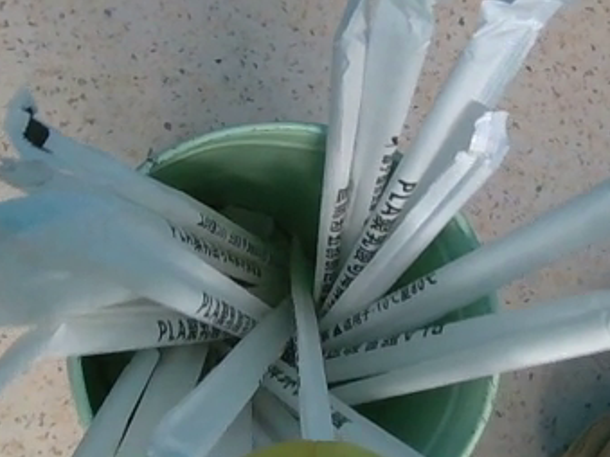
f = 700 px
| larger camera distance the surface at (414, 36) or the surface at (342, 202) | The surface at (342, 202). |
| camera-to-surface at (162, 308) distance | 15.0cm. |
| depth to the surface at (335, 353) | 17.8cm. |
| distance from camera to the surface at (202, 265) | 15.1cm. |
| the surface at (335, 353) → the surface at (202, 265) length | 4.6cm. |
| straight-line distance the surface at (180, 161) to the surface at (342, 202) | 4.2cm. |
